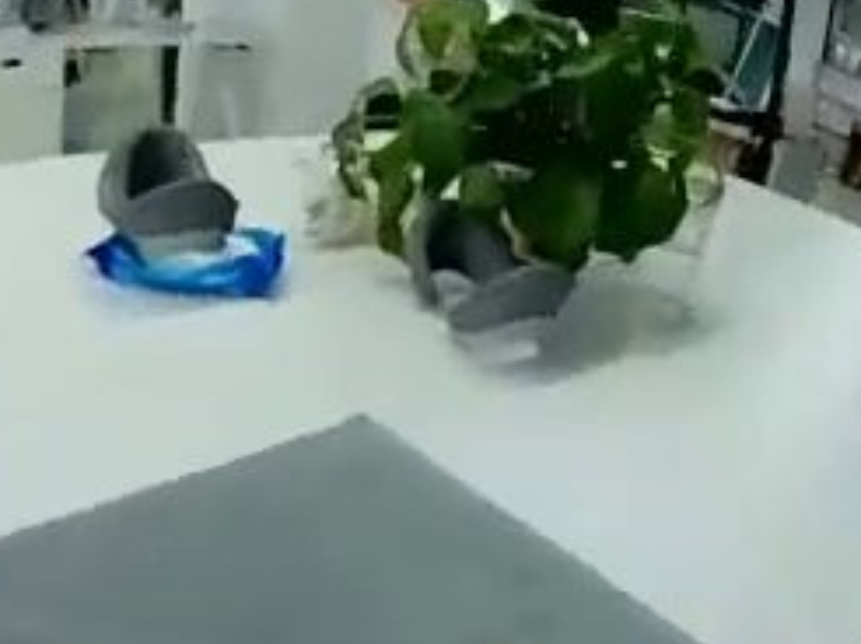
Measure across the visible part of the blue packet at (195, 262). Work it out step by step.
Physical size ≈ 16.8 cm
Endpoints: (96, 262), (281, 262)
Size in pixels = 281 - 96 = 185 px
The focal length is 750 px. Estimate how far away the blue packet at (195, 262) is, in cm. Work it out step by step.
Distance from the camera = focal length × physical size / size in pixels = 750 × 16.8 / 185 = 68.1 cm
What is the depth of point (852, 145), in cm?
594.5
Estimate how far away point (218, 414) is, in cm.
47.9
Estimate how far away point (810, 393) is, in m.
0.586
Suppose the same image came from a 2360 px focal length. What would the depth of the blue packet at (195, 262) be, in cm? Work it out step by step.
Distance from the camera = focal length × physical size / size in pixels = 2360 × 16.8 / 185 = 214.3 cm
